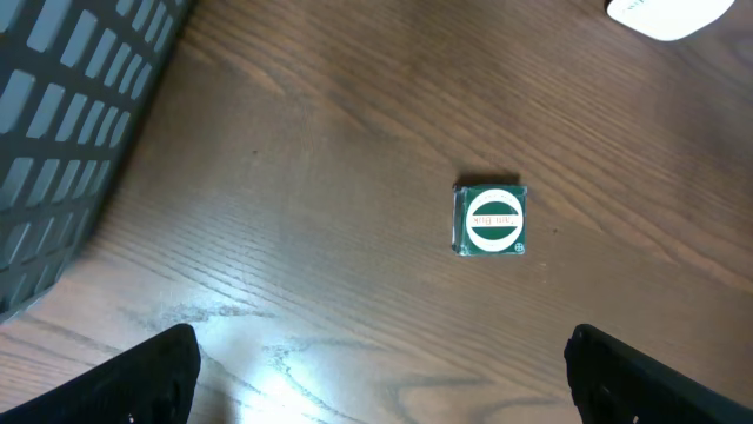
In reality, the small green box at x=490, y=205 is 0.067 meters wide.
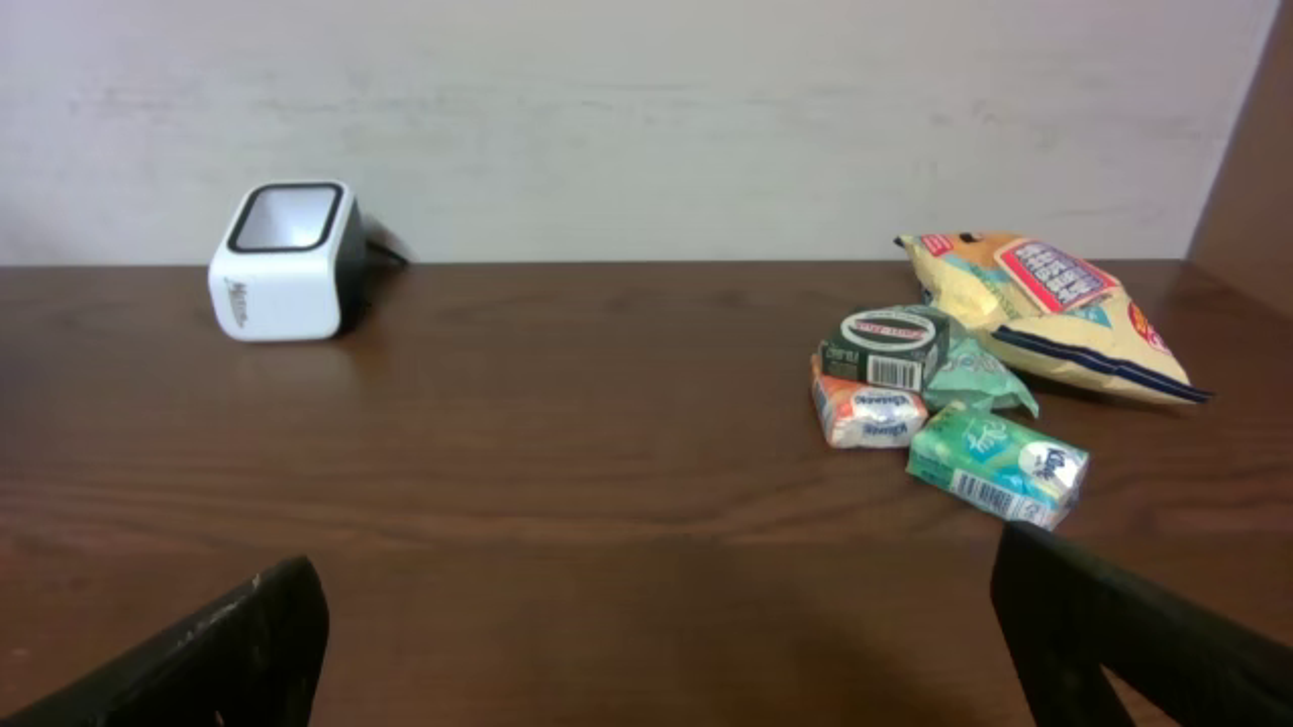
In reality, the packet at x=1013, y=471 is 0.049 meters wide.
